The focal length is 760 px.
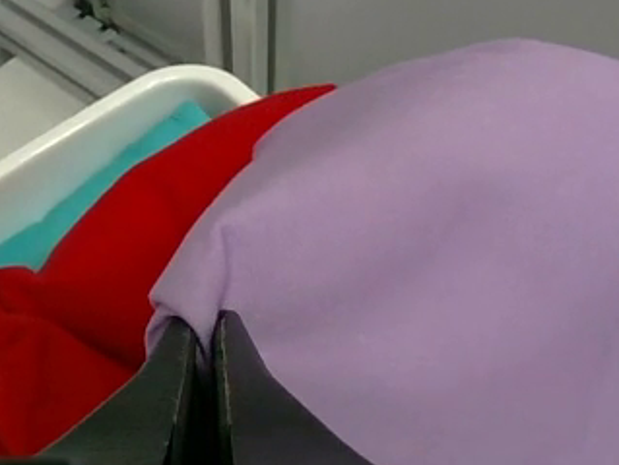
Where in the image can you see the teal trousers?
[45, 231]

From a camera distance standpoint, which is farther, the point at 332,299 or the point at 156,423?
the point at 332,299

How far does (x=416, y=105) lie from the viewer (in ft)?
0.623

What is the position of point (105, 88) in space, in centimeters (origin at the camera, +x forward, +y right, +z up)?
(59.1, -16.2, 11.5)

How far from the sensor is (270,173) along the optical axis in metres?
0.165

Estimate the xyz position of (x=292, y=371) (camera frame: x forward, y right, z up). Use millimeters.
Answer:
(146, -4, -27)

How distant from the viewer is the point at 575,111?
0.646 feet

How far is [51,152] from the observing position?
1.280 ft

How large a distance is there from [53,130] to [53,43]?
26.4 cm

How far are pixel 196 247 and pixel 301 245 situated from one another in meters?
0.021

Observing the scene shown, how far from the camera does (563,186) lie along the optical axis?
0.598 ft

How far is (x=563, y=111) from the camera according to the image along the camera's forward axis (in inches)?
7.72

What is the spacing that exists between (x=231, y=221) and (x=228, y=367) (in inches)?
1.58

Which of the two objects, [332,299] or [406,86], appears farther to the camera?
[406,86]

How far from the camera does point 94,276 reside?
13.23 inches

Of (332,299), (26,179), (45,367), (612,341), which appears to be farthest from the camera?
(26,179)

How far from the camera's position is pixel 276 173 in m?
0.164

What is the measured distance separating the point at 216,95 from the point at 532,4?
190mm
